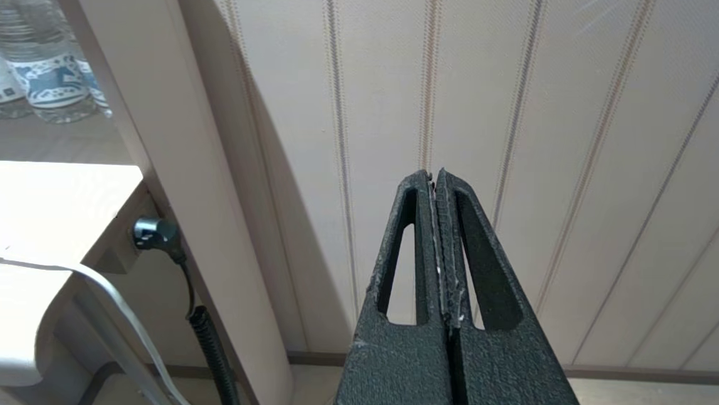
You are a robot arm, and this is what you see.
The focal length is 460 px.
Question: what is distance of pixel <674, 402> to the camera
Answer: That's 0.928 m.

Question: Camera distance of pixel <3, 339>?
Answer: It's about 0.359 m away.

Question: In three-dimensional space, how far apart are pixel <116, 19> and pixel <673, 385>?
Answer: Approximately 1.201 m.

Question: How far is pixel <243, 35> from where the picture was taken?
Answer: It's 0.566 m away.

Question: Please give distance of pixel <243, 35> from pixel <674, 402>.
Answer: About 1.099 m.

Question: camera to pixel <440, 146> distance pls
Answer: 0.621 m, roughly.

